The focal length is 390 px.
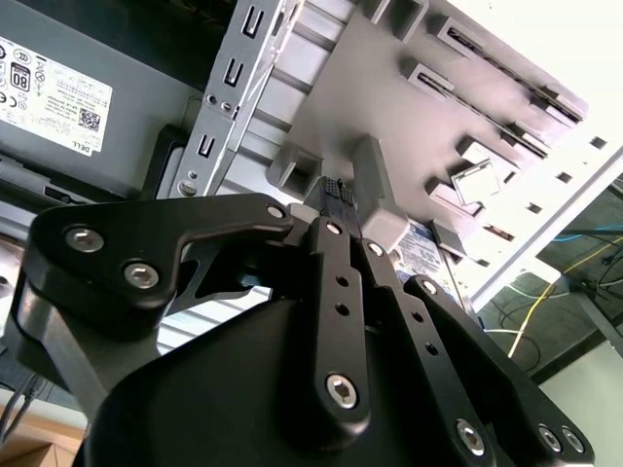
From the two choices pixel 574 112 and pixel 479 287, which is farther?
pixel 479 287

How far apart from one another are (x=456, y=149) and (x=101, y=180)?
0.293 m

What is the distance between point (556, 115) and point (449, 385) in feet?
1.048

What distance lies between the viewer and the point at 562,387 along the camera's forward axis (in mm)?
1696

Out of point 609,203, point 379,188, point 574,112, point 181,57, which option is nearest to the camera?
point 181,57

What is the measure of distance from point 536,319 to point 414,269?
5.178 feet

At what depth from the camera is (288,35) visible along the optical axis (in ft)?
1.026

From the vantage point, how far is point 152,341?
0.074 m

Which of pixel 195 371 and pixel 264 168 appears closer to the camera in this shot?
pixel 195 371

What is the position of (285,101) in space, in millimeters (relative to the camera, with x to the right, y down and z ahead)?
(-22, -117, 344)

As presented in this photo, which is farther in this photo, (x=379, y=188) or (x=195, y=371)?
(x=379, y=188)

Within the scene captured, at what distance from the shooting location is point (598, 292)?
4.917 ft

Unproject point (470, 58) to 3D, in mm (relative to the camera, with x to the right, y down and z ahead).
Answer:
(131, -142, 313)

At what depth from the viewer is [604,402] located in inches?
60.12

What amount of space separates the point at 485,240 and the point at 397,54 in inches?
8.74

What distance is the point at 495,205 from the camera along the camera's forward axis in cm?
38.8

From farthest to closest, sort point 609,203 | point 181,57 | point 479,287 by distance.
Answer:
point 609,203
point 479,287
point 181,57

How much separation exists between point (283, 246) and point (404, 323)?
0.042 meters

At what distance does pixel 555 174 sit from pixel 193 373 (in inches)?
16.24

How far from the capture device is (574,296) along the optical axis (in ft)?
4.632

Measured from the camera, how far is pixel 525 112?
336mm

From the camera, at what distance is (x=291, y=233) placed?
12.0cm

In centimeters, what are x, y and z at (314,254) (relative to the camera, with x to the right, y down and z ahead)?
(0.1, 0.6, 10.4)
